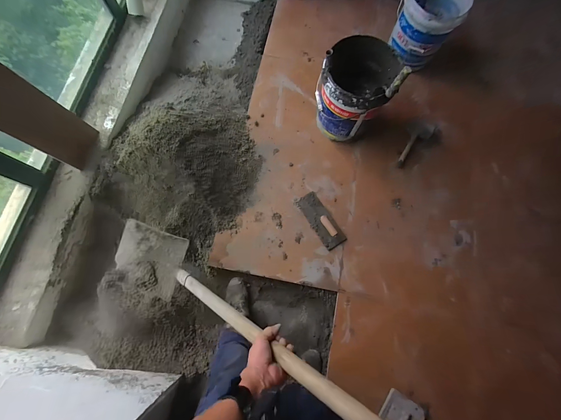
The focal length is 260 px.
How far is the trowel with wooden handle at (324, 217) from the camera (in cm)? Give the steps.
Edges: (304, 195), (338, 245)
Actual span ≈ 27.8 cm
Span in pixels = √((338 − 304)² + (245 − 195)²) = 60 px
Depth = focal length × actual span / span in pixels = 260 × 27.8 / 60 = 120.5 cm
